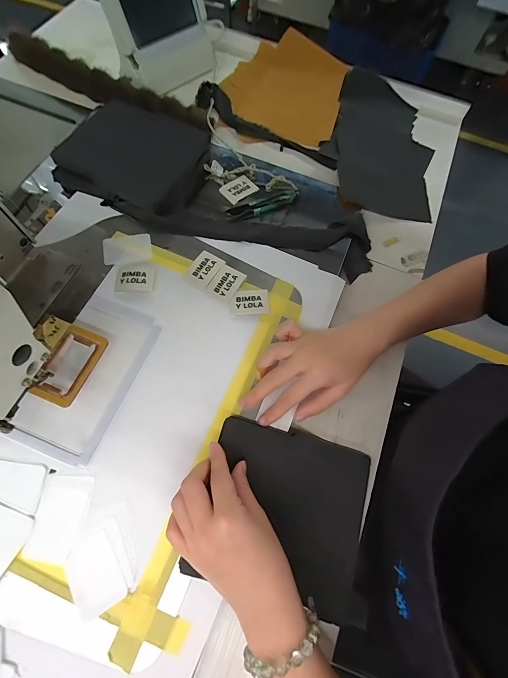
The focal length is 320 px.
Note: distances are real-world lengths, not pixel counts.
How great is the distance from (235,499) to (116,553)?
0.14 m

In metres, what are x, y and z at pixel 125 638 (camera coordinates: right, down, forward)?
(-0.109, 0.256, 0.271)

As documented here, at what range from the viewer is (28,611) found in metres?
0.27

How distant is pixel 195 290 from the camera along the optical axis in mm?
396

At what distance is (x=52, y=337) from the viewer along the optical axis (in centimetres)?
34.2

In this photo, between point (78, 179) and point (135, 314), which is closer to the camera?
point (135, 314)

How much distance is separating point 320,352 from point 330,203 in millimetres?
253

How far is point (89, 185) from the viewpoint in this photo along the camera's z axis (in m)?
0.42

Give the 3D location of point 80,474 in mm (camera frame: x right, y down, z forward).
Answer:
(-173, 135, 315)

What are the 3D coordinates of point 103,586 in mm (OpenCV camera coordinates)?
(-134, 220, 282)

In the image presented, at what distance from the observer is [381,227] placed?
48.2cm

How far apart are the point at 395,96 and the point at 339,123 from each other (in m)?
0.13

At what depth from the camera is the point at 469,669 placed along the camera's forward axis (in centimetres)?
19.0

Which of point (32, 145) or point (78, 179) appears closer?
point (78, 179)

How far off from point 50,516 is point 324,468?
27.1 centimetres

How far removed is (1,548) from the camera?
0.29m

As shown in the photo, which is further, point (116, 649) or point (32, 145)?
point (32, 145)

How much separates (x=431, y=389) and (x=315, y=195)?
1.117ft

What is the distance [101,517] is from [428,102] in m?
0.84

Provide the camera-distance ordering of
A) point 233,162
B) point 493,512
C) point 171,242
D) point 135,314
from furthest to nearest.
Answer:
point 233,162 → point 171,242 → point 135,314 → point 493,512

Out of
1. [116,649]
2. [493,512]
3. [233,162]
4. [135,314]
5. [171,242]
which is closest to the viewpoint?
[493,512]

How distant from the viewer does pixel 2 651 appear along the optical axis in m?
0.26

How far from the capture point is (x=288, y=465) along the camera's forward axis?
1.058ft
